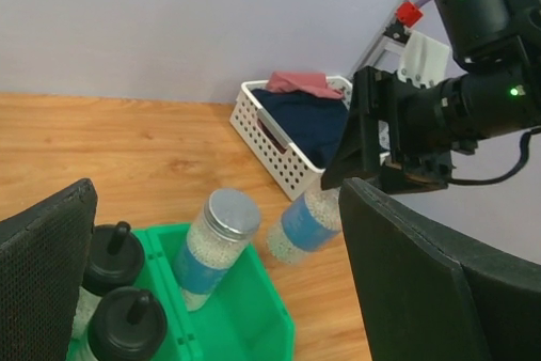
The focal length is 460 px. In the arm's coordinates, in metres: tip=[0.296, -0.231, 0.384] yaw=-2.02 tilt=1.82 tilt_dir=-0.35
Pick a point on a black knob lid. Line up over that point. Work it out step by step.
Black knob lid: pixel (128, 325)
Going straight down, the gripper lands: below the image
Offset right in the image ≈ 0.018 m
Offset up in the image ≈ 0.096 m
Image right, in the arm's axes = (cos(yaw), sin(yaw)) = (cos(-2.02), sin(-2.02)) = (-0.434, -0.901)
Image up, in the arm's axes = (-sin(yaw), cos(yaw)) = (0.901, -0.434)
Move = offset right × image right + offset up × image up = 0.018 × (-0.434, -0.901) + 0.096 × (0.901, -0.434) = (0.079, -0.058) m
Goal = tip + move = (0.296, -0.231) + (0.079, -0.058) = (0.375, -0.289) m
Length of the move = √(0.079² + (-0.058)²) = 0.098 m
Lined up to begin with (within 0.02 m)? 0.098 ≥ 0.02, so no
